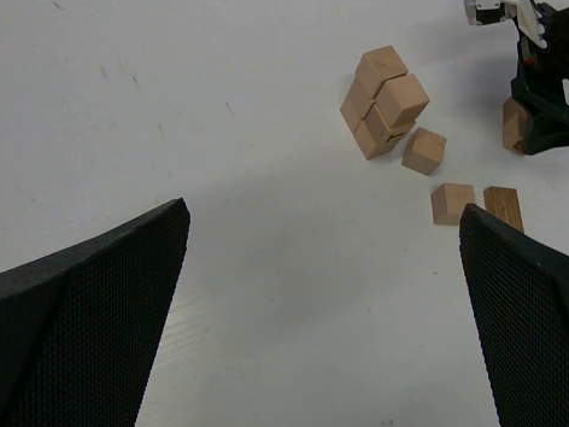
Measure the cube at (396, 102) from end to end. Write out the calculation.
Actual size ≈ 3.9 cm
Opposite edges: (381, 112), (422, 88)
Apparent size = √((422 - 381)² + (112 - 88)²) = 48 px
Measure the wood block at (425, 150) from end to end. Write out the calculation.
Actual size ≈ 4.0 cm
Opposite edges: (417, 171), (432, 133)
Apparent size = √((432 - 417)² + (171 - 133)²) = 41 px
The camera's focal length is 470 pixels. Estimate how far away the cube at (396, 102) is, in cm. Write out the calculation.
Distance from the camera = focal length · actual size / apparent size = 470 · 3.9 / 48 = 38.2 cm
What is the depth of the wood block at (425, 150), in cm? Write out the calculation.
Distance from the camera = focal length · actual size / apparent size = 470 · 4.0 / 41 = 45.9 cm
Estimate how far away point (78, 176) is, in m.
0.380
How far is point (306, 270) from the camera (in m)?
0.394
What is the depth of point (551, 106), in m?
0.401
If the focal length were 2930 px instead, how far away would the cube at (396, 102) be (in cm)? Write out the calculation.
Distance from the camera = focal length · actual size / apparent size = 2930 · 3.9 / 48 = 238.1 cm
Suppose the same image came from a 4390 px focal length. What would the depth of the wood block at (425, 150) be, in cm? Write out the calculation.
Distance from the camera = focal length · actual size / apparent size = 4390 · 4.0 / 41 = 428.3 cm
